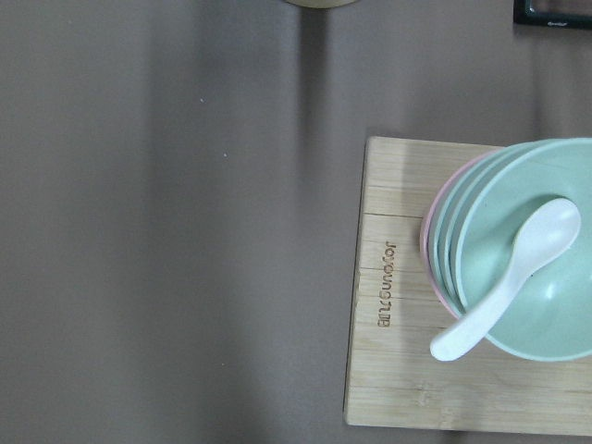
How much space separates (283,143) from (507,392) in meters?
0.279

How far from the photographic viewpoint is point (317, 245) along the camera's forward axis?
362mm

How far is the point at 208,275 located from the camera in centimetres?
35.9

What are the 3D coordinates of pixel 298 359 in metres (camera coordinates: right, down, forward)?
(0.001, 0.118, 0.364)

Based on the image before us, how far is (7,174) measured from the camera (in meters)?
0.350

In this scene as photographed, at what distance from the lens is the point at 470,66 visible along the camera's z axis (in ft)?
1.191

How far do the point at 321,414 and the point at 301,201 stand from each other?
0.602ft

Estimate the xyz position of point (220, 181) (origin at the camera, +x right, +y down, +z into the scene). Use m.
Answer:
(-0.064, -0.032, 0.357)

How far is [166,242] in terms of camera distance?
357 millimetres

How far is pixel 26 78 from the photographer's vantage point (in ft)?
1.143

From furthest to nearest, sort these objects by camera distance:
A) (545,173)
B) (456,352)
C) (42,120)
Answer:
(42,120)
(545,173)
(456,352)

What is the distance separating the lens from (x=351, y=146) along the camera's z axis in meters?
0.360

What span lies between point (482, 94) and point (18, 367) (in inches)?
17.78

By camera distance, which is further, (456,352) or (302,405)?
(302,405)

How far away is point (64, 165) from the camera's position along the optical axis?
351 millimetres

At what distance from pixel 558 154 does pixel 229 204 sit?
0.237 m

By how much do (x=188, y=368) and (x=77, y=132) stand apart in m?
0.216

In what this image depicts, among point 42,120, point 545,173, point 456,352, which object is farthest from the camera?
point 42,120

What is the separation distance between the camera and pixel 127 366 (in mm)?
358

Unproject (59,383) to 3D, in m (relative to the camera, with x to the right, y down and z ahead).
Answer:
(-0.198, 0.136, 0.356)

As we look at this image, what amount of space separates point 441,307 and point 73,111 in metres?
0.342

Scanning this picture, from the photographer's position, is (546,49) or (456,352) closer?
(456,352)

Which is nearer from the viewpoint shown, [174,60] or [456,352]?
[456,352]
